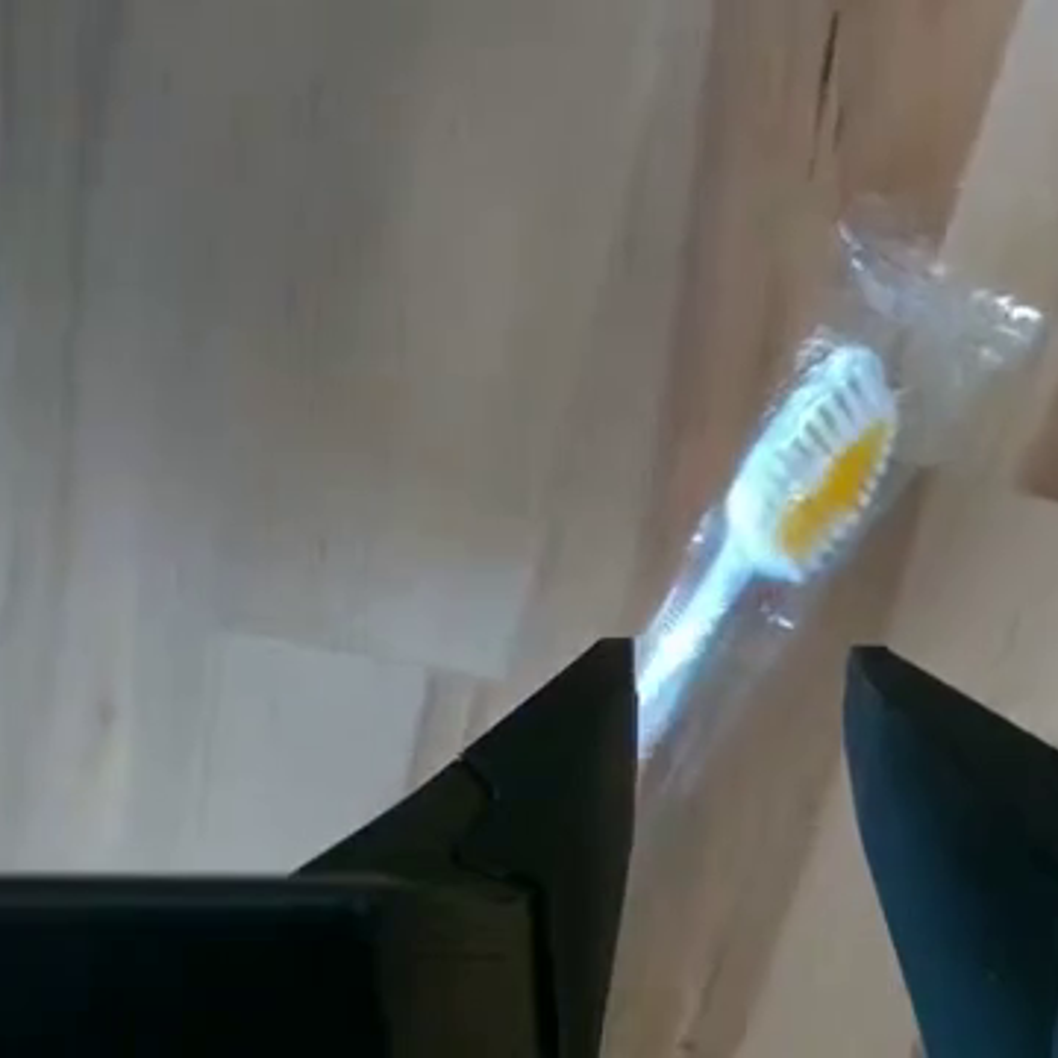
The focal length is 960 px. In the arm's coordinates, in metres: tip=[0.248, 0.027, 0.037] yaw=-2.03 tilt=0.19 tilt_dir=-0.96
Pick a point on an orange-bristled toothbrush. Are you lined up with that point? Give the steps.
Orange-bristled toothbrush: at (777, 536)
Where the gripper would land: (705, 623)
Offset right in the image ≈ 0.008 m
Offset up in the image ≈ 0.015 m
Image right, in the arm's axes = (cos(yaw), sin(yaw)) = (cos(-2.03), sin(-2.03)) = (-0.443, -0.896)
Image up, in the arm's axes = (-sin(yaw), cos(yaw)) = (0.896, -0.443)
Move = offset right × image right + offset up × image up = 0.008 × (-0.443, -0.896) + 0.015 × (0.896, -0.443) = (0.010, -0.014) m
Goal = tip + move = (0.248, 0.027) + (0.010, -0.014) = (0.258, 0.013) m
Length of the move = √(0.010² + (-0.014)²) = 0.017 m
Lined up (within 0.02 m)? 0.017 < 0.02, so yes
